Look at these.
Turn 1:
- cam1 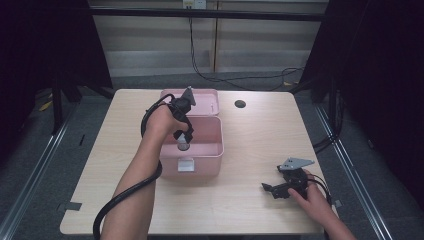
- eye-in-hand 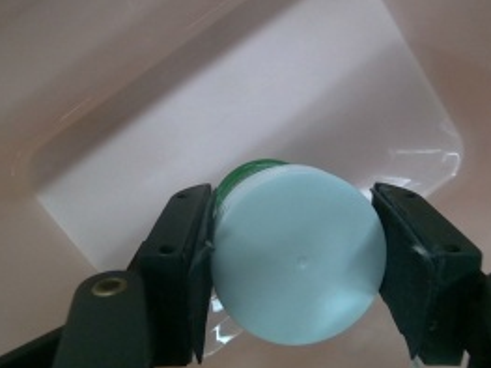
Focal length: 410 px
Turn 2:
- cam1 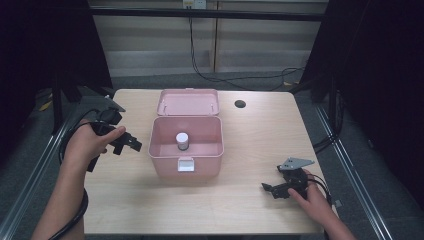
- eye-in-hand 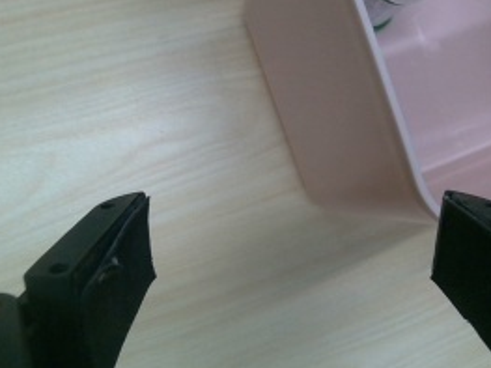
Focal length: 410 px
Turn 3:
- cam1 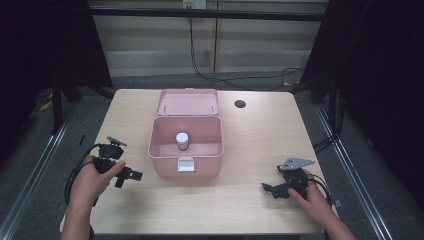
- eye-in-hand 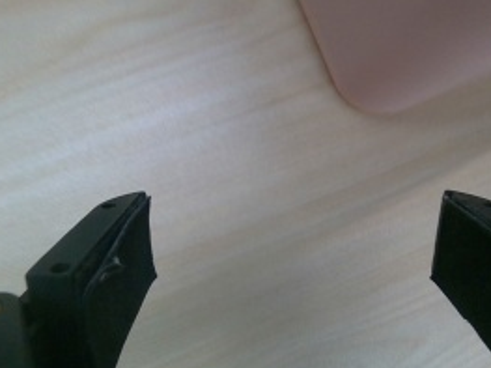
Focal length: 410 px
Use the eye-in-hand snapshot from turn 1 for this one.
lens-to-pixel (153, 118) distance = 20.6 centimetres.
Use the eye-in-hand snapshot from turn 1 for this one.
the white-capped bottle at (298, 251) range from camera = 8.9 centimetres.
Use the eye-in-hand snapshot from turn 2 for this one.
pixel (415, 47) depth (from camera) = 27.0 centimetres.
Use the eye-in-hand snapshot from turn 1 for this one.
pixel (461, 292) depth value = 7.2 centimetres.
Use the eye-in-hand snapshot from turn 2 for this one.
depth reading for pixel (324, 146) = 20.2 centimetres.
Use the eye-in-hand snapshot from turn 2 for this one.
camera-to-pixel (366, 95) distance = 14.7 centimetres.
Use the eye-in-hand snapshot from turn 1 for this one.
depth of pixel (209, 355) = 23.0 centimetres.
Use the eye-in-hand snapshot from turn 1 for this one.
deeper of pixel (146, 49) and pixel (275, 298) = Pixel (146, 49).
